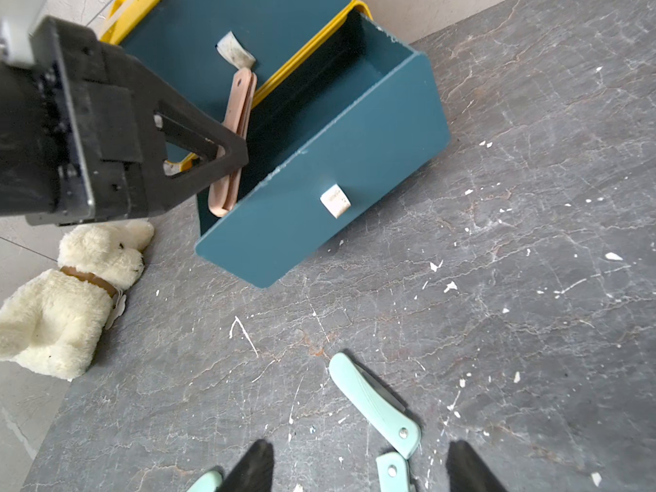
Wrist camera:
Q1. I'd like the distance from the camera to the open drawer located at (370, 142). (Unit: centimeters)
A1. 23.1 centimeters

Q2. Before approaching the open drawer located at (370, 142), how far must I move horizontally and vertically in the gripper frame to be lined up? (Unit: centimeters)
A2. right by 0.2 centimeters, up by 5.9 centimeters

